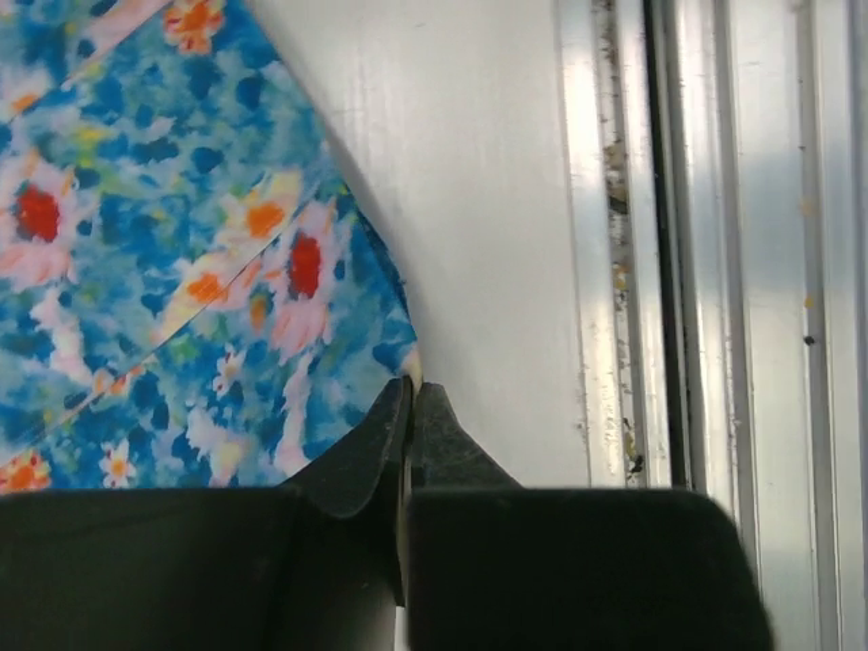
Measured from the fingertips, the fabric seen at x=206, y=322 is 3.4 inches away.
